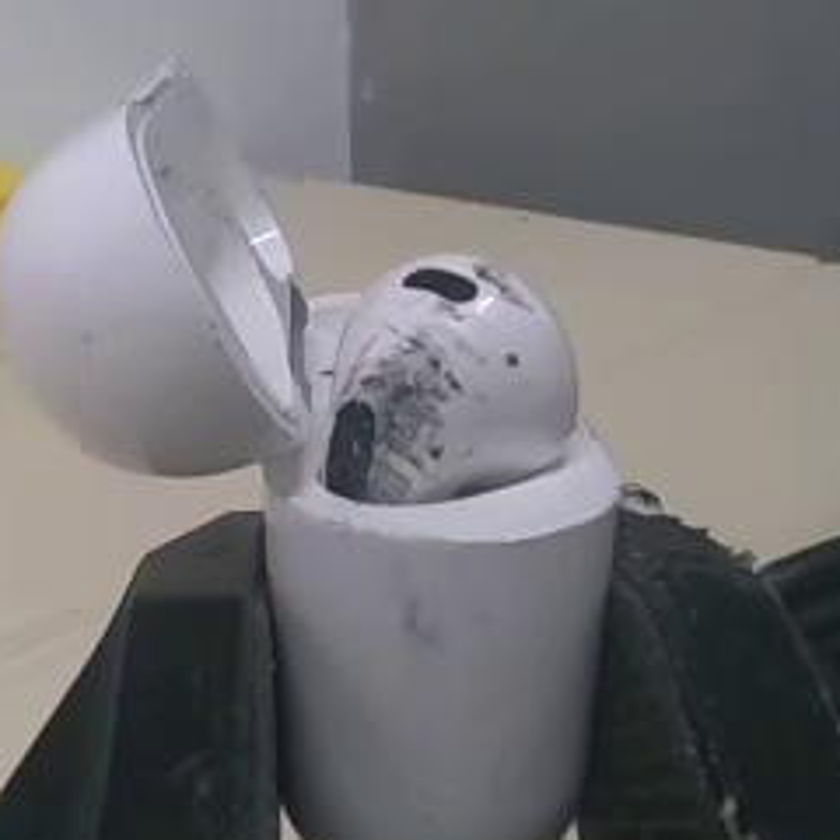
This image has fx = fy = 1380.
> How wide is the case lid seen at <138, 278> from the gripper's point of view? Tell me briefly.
Probably around 1.7 centimetres.
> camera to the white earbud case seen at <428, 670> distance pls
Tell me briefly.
About 7.4 centimetres from the camera.
